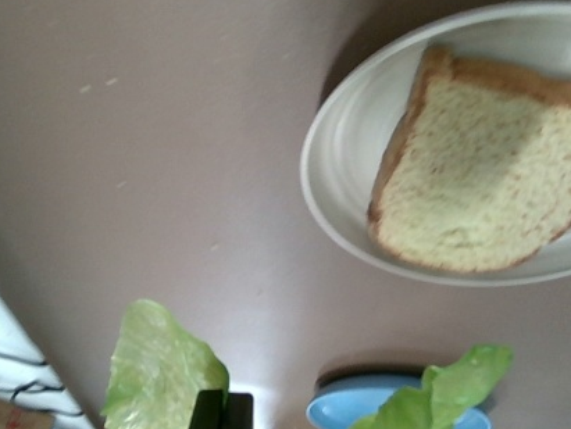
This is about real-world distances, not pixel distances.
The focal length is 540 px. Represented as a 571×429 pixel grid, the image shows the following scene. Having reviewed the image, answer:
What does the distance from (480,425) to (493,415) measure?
0.05 m

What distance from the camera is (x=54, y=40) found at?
0.926 feet

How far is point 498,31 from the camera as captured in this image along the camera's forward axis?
0.23m

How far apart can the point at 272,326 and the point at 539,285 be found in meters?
0.24

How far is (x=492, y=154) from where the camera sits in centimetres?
26.9

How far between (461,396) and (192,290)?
0.33m

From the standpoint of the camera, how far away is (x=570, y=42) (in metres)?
0.23

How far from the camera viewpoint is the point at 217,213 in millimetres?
385

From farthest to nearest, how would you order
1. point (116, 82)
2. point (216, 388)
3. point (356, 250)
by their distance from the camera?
point (356, 250)
point (116, 82)
point (216, 388)

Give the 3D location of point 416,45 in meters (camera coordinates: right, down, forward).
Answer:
(0.057, -0.075, 0.241)

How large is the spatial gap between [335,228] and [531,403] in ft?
1.28

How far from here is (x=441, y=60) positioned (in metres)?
0.24

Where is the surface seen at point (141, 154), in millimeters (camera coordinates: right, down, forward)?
(-94, -39, 346)

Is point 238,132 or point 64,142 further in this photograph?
point 64,142

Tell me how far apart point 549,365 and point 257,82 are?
0.39 metres

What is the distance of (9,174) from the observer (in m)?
0.38

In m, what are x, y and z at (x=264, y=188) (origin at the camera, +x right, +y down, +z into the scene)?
(-0.014, -0.017, 0.356)

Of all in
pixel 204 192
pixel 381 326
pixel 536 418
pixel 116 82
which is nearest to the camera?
pixel 116 82

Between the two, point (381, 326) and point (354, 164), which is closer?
point (354, 164)

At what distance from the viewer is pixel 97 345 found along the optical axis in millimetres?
634

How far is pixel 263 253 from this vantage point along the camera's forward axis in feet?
1.37

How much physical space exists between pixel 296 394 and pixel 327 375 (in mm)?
87
